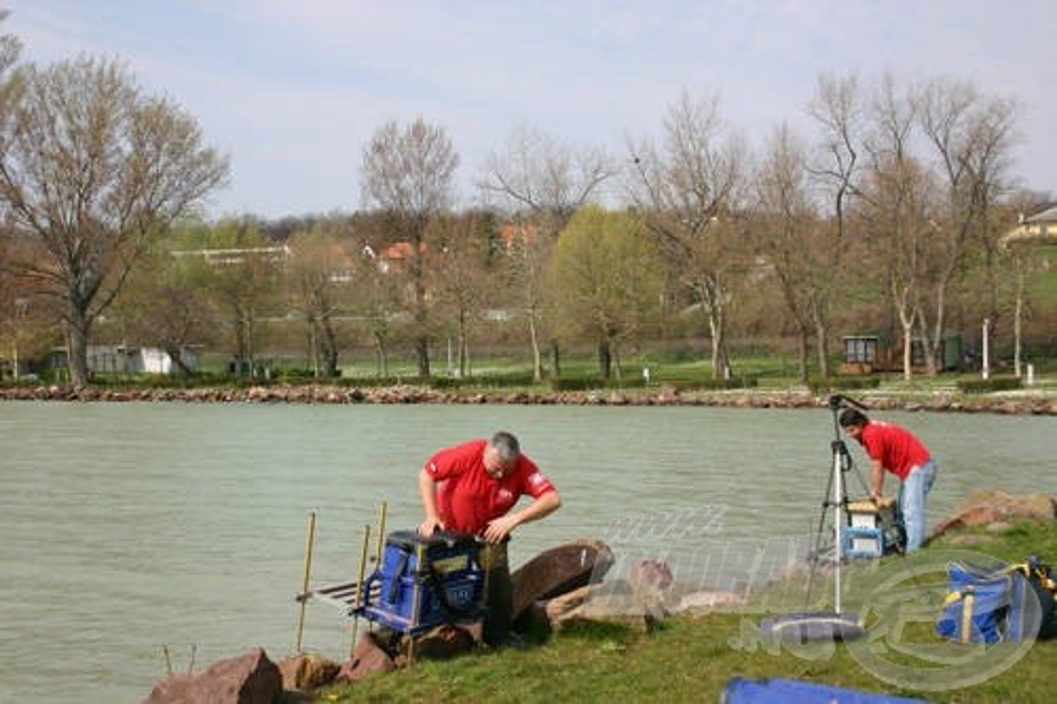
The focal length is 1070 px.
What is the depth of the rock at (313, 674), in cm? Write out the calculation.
Edges: (282, 680), (340, 665)
True span ≈ 38.5 cm
Span in pixels = √((340 − 282)² + (680 − 665)²) = 60 px
Distance from the camera = focal length × true span ÷ span in pixels = 1070 × 38.5 ÷ 60 = 686.6 cm
